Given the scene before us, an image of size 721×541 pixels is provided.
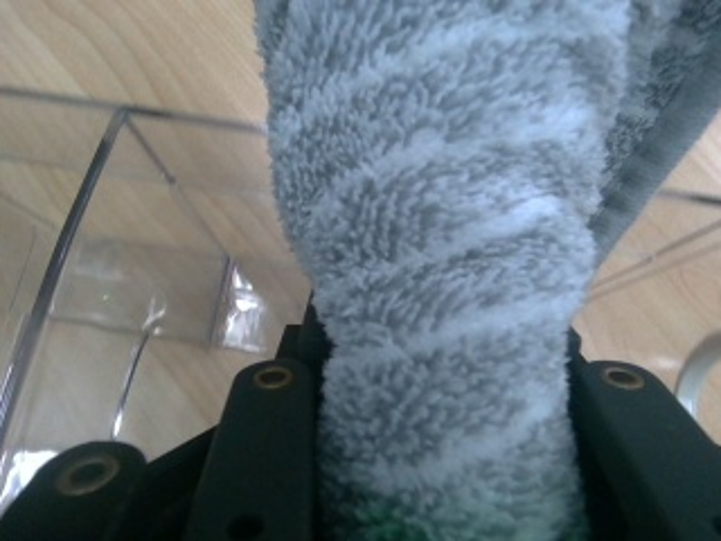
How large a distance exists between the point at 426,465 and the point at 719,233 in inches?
10.39

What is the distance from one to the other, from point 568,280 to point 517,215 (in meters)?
0.011

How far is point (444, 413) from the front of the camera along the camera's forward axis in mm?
63

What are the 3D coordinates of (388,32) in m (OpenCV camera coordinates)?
(0.004, -0.030, 0.061)

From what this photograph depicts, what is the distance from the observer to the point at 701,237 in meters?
0.250

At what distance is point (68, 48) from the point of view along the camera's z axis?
26.4cm

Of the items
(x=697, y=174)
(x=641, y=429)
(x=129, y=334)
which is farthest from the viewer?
(x=697, y=174)

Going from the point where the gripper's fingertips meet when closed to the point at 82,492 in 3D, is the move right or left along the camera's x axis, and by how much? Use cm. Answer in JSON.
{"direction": "left", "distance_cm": 4.3}

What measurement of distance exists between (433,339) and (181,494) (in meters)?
0.040

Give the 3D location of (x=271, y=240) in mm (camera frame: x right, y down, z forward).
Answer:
(-43, -15, 241)

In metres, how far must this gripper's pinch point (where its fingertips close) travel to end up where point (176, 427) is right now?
0.155

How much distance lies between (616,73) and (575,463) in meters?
0.053

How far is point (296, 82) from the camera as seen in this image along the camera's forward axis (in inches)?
2.65

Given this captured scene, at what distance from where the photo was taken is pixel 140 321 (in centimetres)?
22.9

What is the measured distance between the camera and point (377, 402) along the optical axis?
67mm

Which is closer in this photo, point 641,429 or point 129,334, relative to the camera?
point 641,429

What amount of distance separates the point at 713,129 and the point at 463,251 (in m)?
0.285

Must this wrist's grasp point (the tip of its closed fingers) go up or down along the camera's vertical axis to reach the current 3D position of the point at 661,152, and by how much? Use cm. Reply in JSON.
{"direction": "up", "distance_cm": 3.2}

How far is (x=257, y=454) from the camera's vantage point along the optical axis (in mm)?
59

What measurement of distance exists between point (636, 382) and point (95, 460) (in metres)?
0.075

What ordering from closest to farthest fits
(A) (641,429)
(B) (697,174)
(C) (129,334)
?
(A) (641,429), (C) (129,334), (B) (697,174)

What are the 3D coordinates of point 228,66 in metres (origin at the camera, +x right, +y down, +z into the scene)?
(-0.071, -0.110, 0.265)

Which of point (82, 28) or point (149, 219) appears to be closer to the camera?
point (149, 219)

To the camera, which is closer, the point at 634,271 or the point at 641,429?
the point at 641,429

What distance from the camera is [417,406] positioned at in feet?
0.210

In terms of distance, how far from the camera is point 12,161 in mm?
247

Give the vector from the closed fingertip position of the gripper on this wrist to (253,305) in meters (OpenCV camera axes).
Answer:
(-0.062, 0.010, 0.121)
